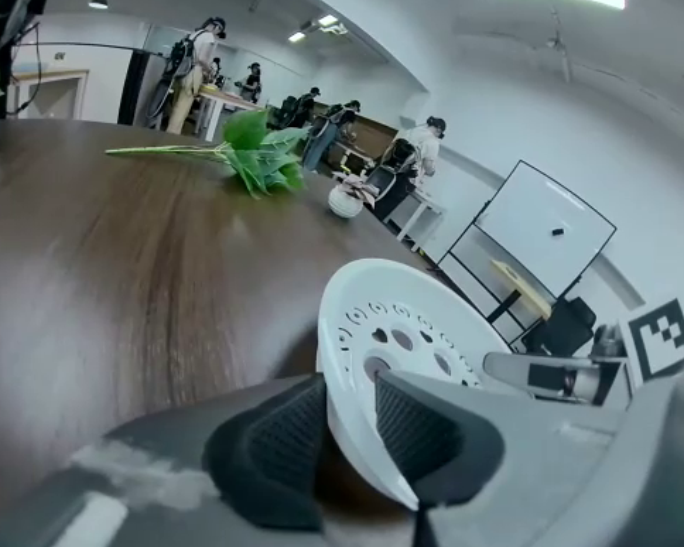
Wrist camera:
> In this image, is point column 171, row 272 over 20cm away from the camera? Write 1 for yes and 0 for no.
0
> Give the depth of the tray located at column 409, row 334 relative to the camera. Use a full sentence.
The depth of the tray located at column 409, row 334 is 19.8cm.
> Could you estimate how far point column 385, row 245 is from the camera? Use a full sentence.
The distance from the camera to point column 385, row 245 comes out to 36.6cm.
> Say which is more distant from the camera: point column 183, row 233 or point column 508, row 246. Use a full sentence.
Of point column 183, row 233 and point column 508, row 246, the one sitting further away is point column 508, row 246.
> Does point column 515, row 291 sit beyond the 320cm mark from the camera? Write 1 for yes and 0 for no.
0
